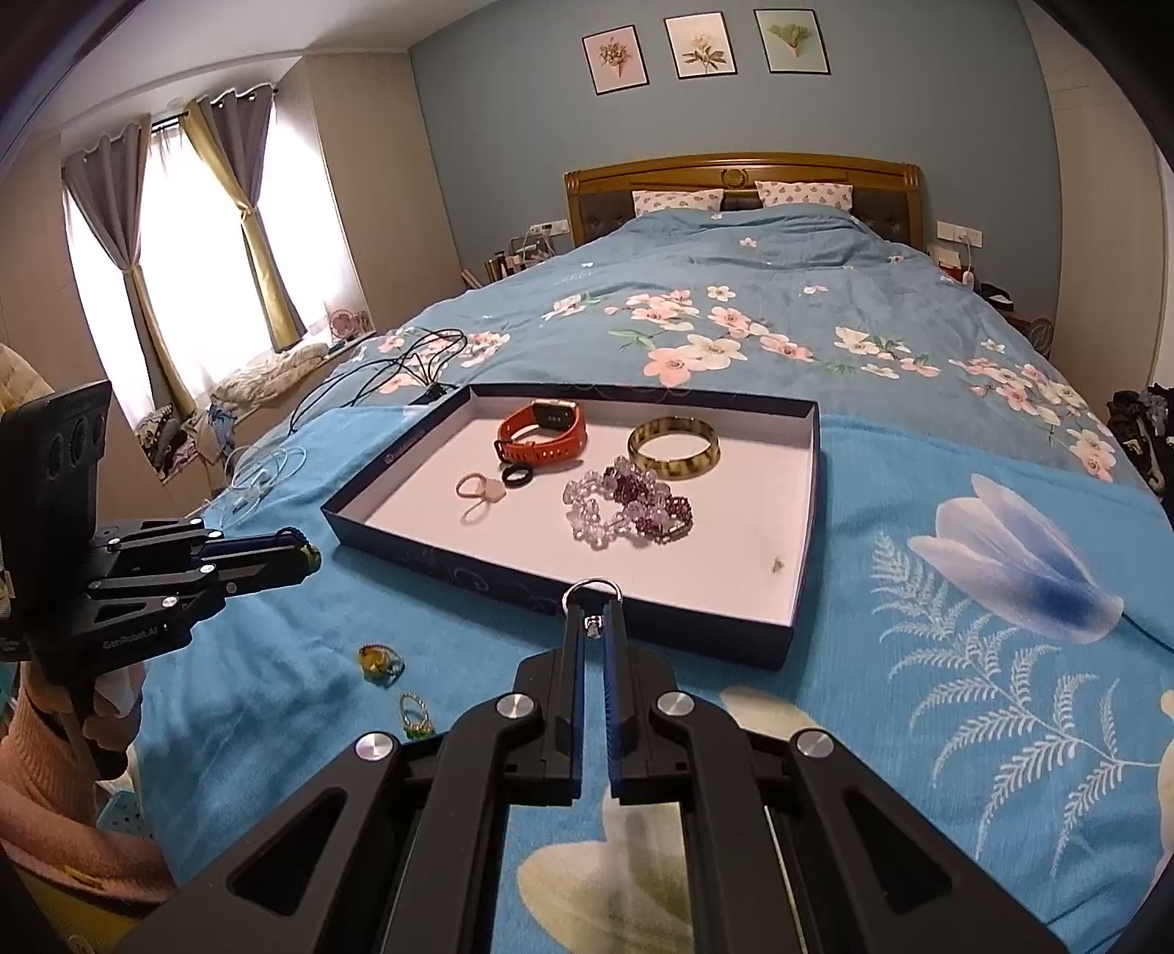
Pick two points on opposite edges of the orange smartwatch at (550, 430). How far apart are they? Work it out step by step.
True span ≈ 6.7 cm
Endpoints: (495, 442), (585, 423)
Span in the image = √((585 - 495)² + (442 - 423)²) = 92 px
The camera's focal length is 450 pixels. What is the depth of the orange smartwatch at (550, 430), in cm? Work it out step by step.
Depth = focal length × true span / span in the image = 450 × 6.7 / 92 = 32.8 cm
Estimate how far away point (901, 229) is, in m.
1.356
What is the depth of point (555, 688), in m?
0.086
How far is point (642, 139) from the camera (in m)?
1.708
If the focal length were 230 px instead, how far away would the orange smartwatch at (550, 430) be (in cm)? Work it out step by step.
Depth = focal length × true span / span in the image = 230 × 6.7 / 92 = 16.8 cm
